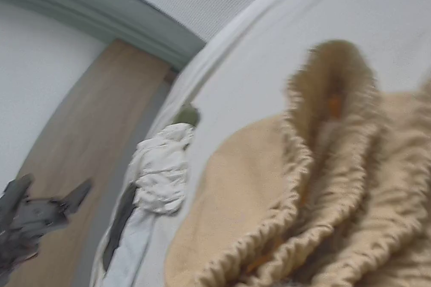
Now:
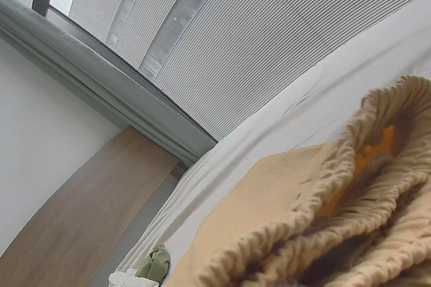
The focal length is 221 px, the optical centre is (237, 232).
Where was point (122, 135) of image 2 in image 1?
[110, 48]
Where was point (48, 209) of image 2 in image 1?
[53, 125]
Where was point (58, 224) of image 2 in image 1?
[66, 136]
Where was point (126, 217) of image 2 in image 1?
[129, 120]
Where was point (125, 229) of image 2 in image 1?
[130, 130]
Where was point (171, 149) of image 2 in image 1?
[162, 54]
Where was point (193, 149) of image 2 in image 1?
[184, 51]
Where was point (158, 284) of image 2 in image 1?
[191, 125]
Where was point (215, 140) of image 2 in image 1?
[203, 42]
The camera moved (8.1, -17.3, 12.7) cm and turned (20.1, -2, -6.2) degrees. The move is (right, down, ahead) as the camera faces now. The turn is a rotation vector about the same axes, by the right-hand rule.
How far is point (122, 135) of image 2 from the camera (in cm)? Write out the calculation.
Same point in image 1: (110, 48)
Lens distortion: too large to triangulate
Depth ≈ 114.8 cm
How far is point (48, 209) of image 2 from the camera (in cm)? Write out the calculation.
Same point in image 1: (53, 125)
Lens distortion: too large to triangulate
Depth ≈ 81.5 cm
